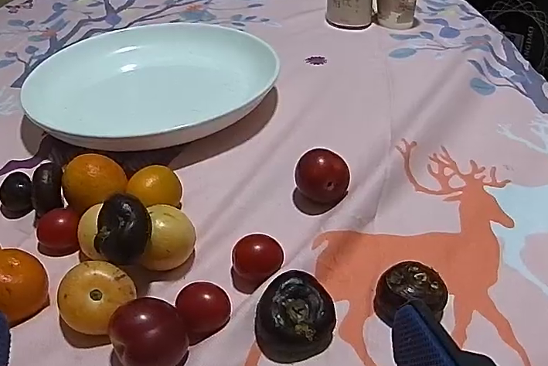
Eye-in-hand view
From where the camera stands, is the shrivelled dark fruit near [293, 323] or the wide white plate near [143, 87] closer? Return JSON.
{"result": "shrivelled dark fruit"}
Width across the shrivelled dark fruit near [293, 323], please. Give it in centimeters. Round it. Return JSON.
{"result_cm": 4}
